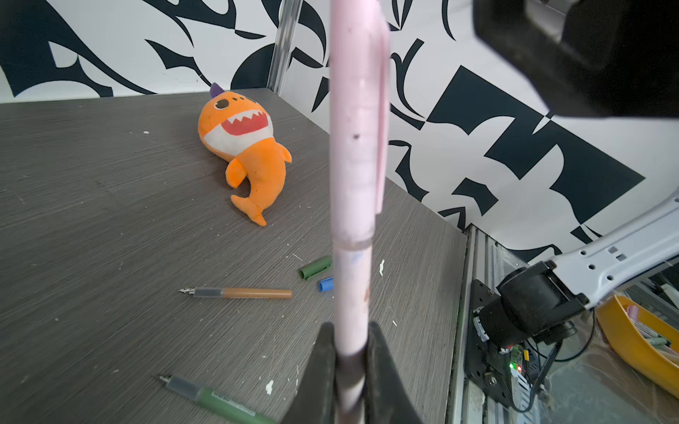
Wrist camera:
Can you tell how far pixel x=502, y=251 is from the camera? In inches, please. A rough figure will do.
25
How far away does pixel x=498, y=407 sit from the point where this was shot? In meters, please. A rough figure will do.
0.32
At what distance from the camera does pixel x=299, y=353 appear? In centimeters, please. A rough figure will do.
27
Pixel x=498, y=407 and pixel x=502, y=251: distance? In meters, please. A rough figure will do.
0.39
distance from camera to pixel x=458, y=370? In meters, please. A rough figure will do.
0.34
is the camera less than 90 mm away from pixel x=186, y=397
no
